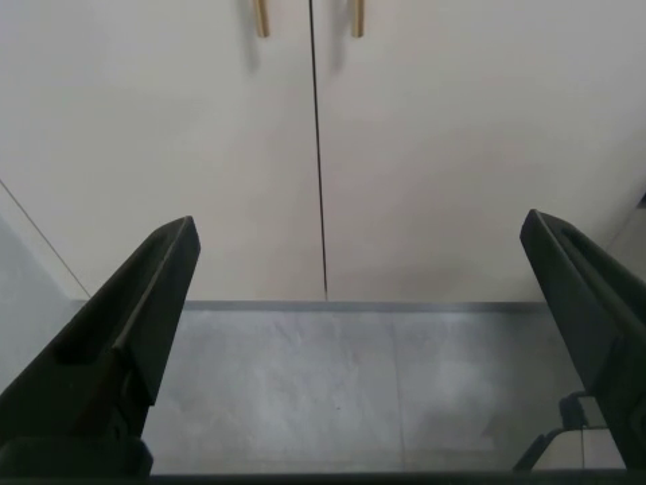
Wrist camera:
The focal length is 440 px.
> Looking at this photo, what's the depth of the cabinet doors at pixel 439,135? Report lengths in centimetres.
44.2 cm
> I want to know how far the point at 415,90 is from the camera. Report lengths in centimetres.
40.5 cm
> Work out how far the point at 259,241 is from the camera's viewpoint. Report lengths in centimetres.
57.3 cm
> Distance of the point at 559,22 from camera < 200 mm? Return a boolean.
false
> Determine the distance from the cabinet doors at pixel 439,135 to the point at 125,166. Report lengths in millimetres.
337 mm
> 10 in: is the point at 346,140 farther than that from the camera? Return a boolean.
true
